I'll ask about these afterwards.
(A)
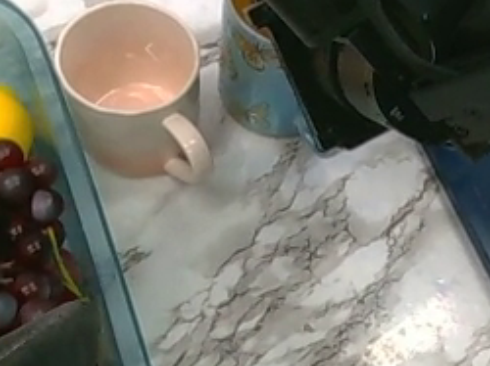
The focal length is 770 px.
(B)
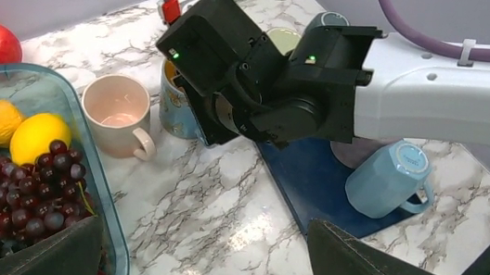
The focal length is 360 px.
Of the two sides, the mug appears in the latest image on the left.
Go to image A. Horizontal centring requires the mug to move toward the right.
